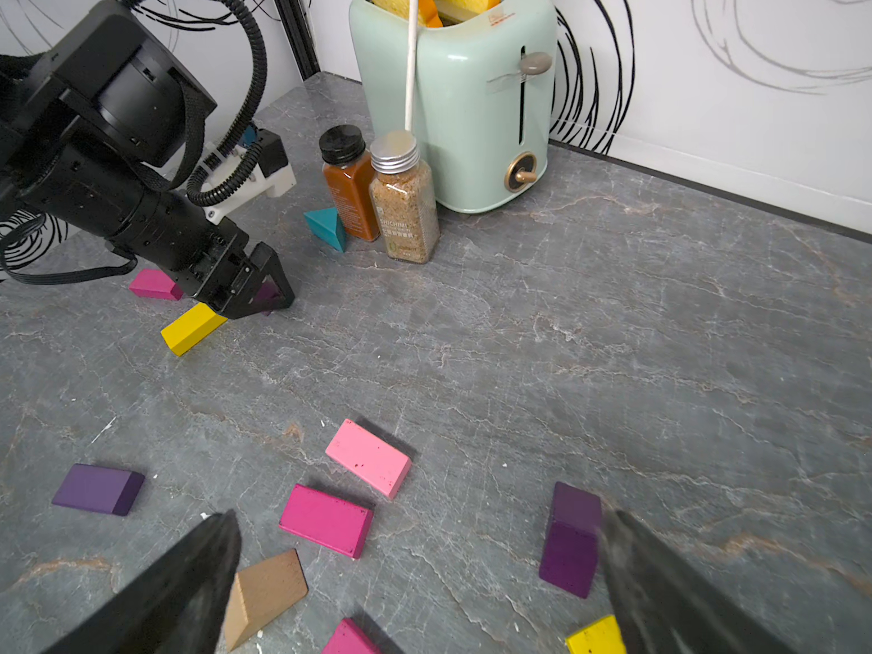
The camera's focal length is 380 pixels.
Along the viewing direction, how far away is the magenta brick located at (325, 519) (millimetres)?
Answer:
Maybe 262 millimetres.
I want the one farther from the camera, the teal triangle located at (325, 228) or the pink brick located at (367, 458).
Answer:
It would be the teal triangle.
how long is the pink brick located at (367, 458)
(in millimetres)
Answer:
Estimated 63 millimetres.
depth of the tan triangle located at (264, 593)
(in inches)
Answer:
Approximately 9 inches.
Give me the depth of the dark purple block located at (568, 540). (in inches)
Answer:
That's 9 inches.
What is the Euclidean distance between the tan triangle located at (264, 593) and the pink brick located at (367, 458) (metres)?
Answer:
Around 0.10 metres.
